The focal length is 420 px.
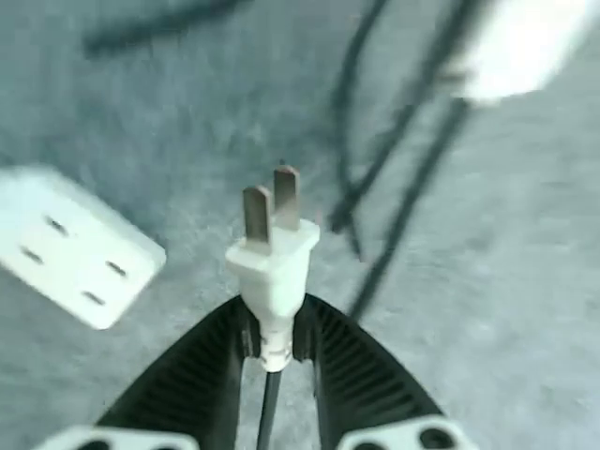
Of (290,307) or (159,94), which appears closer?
(290,307)

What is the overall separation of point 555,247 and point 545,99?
0.060 meters

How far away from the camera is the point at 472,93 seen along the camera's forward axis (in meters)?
0.148

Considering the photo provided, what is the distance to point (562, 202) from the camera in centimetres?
17.3

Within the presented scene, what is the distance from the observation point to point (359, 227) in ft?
0.524

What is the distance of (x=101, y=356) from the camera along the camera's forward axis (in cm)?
15.4

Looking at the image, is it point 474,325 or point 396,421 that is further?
point 474,325

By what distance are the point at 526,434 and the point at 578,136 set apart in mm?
132

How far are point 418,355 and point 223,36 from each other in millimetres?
141

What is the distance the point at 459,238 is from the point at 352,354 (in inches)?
3.42

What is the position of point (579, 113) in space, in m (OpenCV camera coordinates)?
(0.105, -0.044, 0.166)

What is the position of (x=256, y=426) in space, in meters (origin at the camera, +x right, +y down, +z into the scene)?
(-0.021, 0.080, 0.169)

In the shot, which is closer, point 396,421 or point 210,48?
point 396,421

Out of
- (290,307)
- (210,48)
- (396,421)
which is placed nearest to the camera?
(396,421)

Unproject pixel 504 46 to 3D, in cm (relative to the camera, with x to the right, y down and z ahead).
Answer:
(6.2, -5.7, 13.6)

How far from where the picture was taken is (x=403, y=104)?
0.501 ft

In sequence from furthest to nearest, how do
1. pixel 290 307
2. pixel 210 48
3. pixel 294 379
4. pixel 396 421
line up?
pixel 294 379 > pixel 210 48 > pixel 290 307 > pixel 396 421

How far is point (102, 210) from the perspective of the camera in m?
0.135

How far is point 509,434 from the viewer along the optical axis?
19.0cm

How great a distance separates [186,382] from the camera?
0.089m

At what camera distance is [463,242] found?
16.9 centimetres

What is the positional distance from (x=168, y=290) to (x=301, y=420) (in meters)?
0.075
